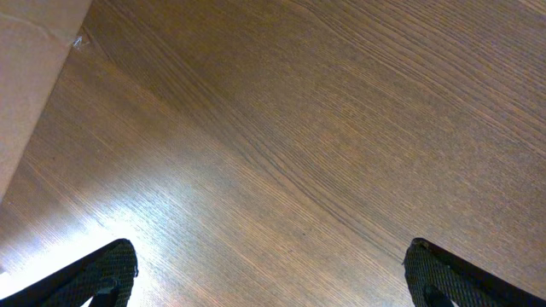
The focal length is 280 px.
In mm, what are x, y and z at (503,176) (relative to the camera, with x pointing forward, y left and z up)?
(267, -223, -21)

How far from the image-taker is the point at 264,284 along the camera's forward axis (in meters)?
0.33

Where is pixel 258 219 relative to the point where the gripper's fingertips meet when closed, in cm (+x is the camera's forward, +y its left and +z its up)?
(23.5, 1.8, -4.4)

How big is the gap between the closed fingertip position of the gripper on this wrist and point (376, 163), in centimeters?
22.8

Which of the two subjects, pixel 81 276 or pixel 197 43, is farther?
pixel 197 43

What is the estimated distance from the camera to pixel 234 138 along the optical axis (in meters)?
0.33

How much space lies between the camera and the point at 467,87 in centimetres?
26.9

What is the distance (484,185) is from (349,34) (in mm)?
204

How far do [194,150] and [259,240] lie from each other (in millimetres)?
136

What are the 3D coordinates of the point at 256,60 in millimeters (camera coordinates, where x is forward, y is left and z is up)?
(319, 21, 108)

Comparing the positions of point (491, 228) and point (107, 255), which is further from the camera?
point (491, 228)

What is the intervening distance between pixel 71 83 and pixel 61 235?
224 mm

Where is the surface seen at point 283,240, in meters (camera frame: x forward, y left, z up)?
(0.325, -0.011, -0.102)

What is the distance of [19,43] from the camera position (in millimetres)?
339

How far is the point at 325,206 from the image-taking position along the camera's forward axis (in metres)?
0.31

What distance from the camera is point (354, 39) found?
0.957 ft

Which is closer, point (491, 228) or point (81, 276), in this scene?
point (81, 276)

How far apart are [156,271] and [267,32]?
0.34 metres

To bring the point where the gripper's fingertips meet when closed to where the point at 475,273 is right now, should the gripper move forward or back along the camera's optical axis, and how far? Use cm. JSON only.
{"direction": "back", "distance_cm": 2.8}

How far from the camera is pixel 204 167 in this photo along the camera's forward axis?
1.125ft

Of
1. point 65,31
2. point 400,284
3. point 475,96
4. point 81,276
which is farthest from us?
point 65,31

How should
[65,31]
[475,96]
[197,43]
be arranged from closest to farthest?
[475,96] < [197,43] < [65,31]

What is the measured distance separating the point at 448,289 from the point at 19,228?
573 millimetres

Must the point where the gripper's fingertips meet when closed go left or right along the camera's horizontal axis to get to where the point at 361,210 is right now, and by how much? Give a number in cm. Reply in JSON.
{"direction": "right", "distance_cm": 9.6}

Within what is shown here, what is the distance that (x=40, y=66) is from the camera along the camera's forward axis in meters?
0.37

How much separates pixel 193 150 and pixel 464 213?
308 mm

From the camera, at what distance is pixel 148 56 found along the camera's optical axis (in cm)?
35.2
